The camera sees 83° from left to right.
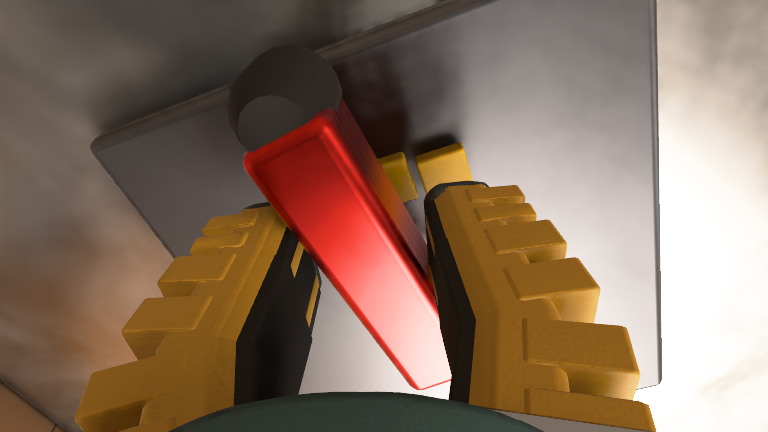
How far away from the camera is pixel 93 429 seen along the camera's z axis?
0.068 m

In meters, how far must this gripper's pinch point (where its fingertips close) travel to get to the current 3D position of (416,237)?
0.018

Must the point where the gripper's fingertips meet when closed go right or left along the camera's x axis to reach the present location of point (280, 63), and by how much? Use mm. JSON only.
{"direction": "left", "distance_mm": 19}

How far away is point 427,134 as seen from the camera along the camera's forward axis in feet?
0.462

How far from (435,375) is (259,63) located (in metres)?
0.102

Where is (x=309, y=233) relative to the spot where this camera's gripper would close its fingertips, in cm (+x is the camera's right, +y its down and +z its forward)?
(-1.4, -0.8, -1.2)

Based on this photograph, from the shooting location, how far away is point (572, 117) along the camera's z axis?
13.9 cm

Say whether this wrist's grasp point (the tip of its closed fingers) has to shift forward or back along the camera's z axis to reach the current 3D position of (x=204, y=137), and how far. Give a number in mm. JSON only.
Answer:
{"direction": "forward", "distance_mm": 22}

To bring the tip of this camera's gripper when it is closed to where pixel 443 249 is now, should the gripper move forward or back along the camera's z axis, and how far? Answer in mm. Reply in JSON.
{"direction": "back", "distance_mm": 23}

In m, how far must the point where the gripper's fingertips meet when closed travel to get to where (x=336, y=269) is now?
0.010

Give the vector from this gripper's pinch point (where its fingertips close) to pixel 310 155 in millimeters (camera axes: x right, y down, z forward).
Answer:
(-12, -26, -22)

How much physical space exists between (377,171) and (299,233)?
26mm

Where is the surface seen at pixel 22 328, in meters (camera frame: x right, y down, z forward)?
(-0.167, 0.052, 0.201)

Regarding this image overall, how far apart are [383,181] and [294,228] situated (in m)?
0.027

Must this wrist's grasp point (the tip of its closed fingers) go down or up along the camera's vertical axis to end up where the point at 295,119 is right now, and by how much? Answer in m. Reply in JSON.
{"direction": "up", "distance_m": 0.033}

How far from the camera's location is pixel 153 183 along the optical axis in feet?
0.486

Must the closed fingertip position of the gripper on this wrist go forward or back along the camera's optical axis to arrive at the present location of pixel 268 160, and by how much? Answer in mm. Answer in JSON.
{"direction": "back", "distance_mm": 22}

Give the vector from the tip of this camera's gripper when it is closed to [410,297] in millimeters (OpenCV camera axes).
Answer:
(11, 9, 0)

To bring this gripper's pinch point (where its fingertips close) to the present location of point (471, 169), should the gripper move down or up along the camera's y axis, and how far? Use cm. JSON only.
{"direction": "up", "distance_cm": 2.8}

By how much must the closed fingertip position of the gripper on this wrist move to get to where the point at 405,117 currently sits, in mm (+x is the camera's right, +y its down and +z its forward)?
(11, -44, 20)
